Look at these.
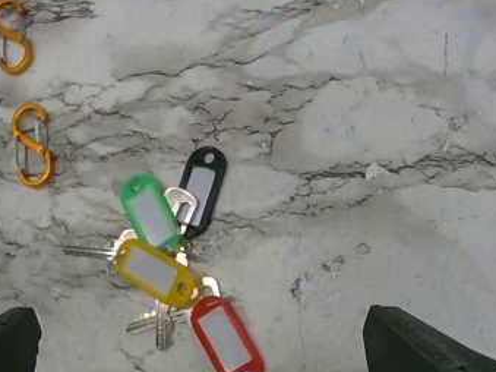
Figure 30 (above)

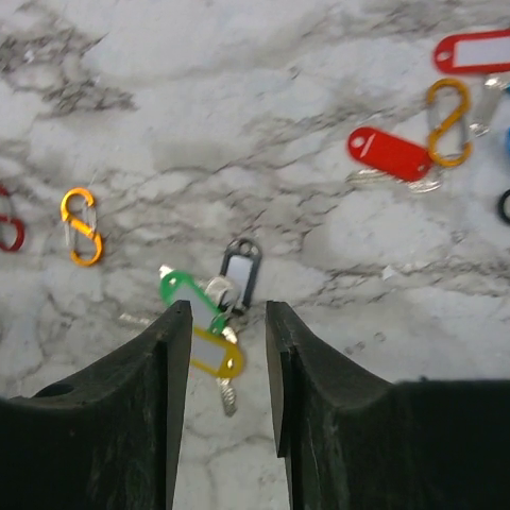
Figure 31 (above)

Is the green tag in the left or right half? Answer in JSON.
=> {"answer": "left"}
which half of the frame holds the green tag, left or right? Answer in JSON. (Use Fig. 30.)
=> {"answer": "left"}
